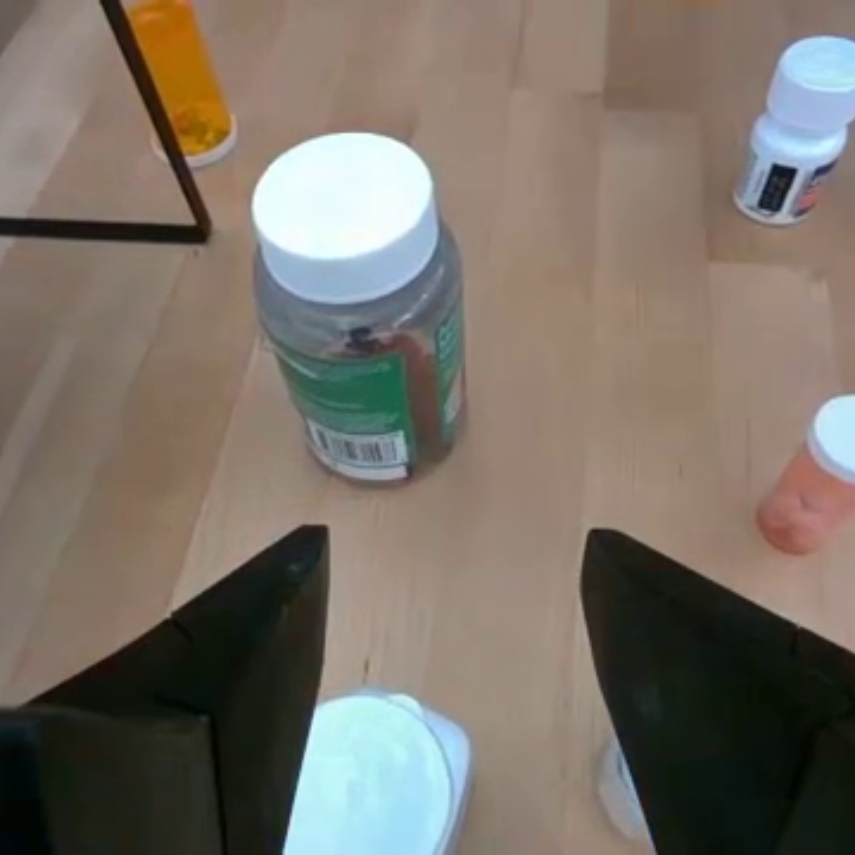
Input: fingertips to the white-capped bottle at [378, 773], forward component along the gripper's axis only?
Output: Approximately 34mm.
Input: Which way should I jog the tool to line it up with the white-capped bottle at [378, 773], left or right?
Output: Confirmed: left.
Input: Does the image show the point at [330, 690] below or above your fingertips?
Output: In the image, the point at [330, 690] is below the fingertips.
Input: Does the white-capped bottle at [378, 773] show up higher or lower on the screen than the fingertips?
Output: The white-capped bottle at [378, 773] is lower in the picture.
